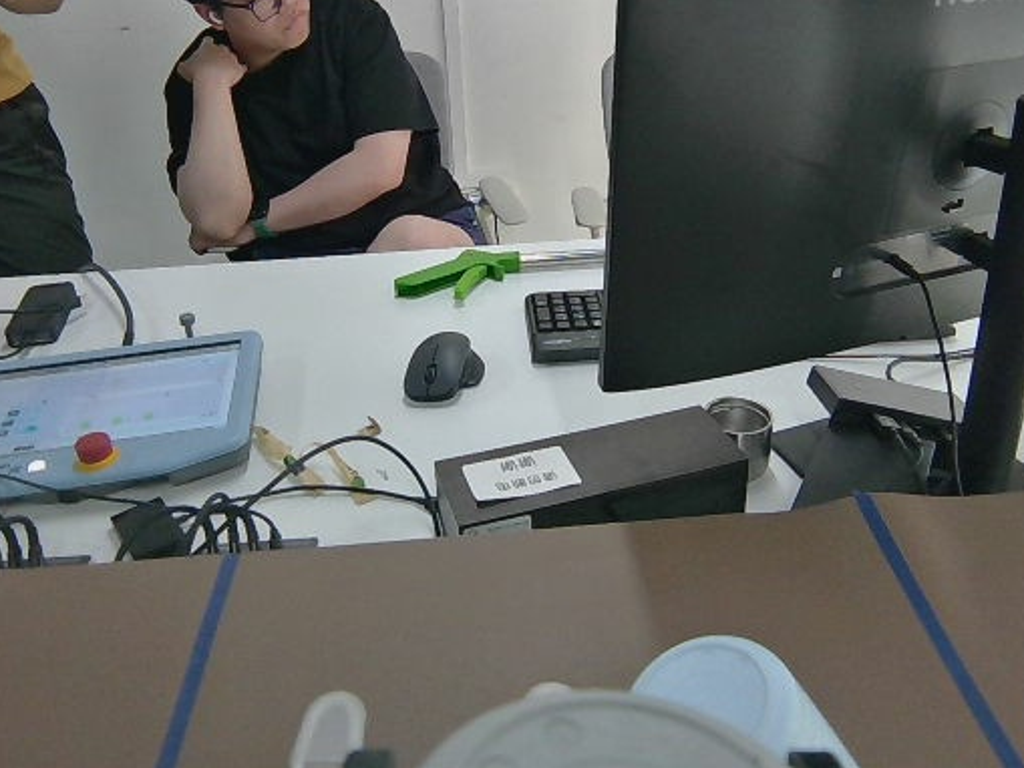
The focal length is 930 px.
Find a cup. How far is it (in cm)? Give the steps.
Location: (745, 419)
Endpoints: (730, 397), (767, 459)
Apparent size = sqrt((767 - 730)^2 + (459 - 397)^2) = 72 px
Real size: about 6.2 cm
Depth = focal length * real size / apparent size = 930 * 6.2 / 72 = 80.1 cm
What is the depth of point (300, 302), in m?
1.117
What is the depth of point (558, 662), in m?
0.493
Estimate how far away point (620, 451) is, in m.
0.717
